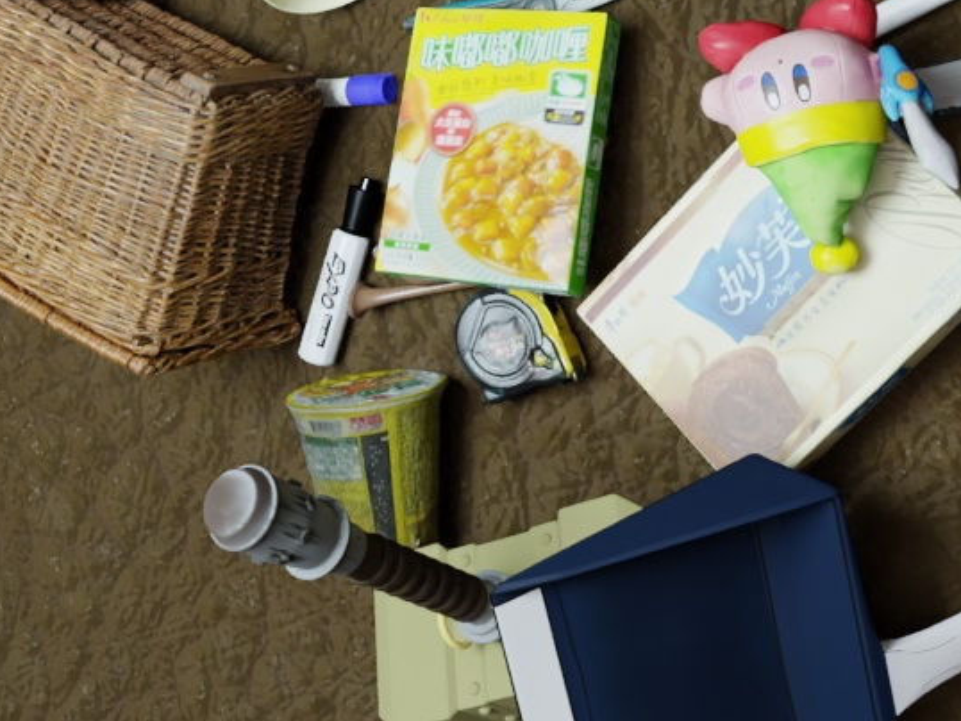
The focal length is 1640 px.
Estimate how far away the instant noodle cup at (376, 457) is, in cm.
102.2
